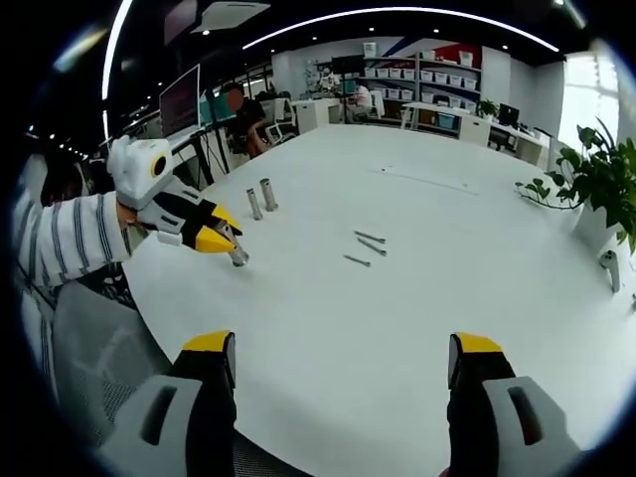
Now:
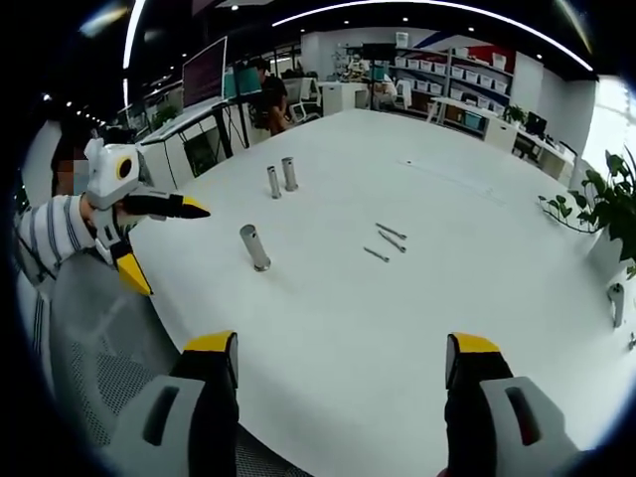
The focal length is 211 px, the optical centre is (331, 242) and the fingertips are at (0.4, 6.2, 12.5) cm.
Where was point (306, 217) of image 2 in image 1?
[288, 233]
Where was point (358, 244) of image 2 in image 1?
[339, 254]
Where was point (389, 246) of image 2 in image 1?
[369, 252]
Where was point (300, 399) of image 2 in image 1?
[297, 402]
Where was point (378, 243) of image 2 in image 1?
[358, 250]
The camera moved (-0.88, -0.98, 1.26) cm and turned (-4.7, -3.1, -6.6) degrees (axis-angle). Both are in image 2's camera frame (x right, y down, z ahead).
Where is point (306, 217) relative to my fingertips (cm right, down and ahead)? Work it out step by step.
Same point in image 1: (288, 233)
Lens distortion: small
With the camera's turn undone = (288, 233) rotated by (4.7, 3.1, 6.6) degrees = (302, 212)
Shift in y = 212 - 217 = -5 px, too small to triangulate
Depth: about 34.2 cm
Right of the camera: about -4.0 cm
Down from the camera: about -4.2 cm
From the fingertips = (right, down, depth) - fingertips = (-4.0, -4.2, 34.2) - (0.4, 6.2, 12.5) = (-4.4, -10.4, 21.7) cm
Would closing now pinch that exact spot? no
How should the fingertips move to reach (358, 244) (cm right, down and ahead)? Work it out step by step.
Same point in image 1: (339, 254)
Lens distortion: small
With the camera's turn undone = (339, 254) rotated by (4.7, 3.1, 6.6) degrees = (350, 238)
Shift in x = 350 - 358 = -8 px, too small to triangulate
Depth: about 29.6 cm
Right of the camera = (x - centre x) * depth / focal length = (358 - 331) * 29.6 / 211 = 3.8 cm
Down from the camera = (y - centre y) * depth / focal length = (244 - 242) * 29.6 / 211 = 0.3 cm
From the fingertips = (right, down, depth) - fingertips = (3.8, 0.3, 29.6) - (0.4, 6.2, 12.5) = (3.4, -5.9, 17.1) cm
Would closing now pinch that exact spot? no
